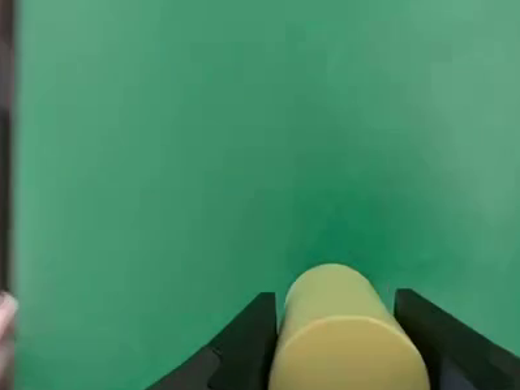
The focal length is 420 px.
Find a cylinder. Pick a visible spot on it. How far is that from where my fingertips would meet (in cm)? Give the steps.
Where the fingertips would meet: pixel (327, 309), depth ≈ 10.9 cm
Cylinder: pixel (347, 384), depth ≈ 7.5 cm
Forward = object depth - fingertip depth = 7.5 - 10.9 = -3.4 cm
Right of the fingertips ≈ 0.0 cm
Down from the fingertips ≈ 0.8 cm
Total distance = √(forward² + right² + down²) = √((-3.4)² + 0.0² + 0.8²) = 3.5 cm
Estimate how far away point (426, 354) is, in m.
0.08
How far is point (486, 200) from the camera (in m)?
0.13
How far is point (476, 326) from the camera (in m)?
0.14
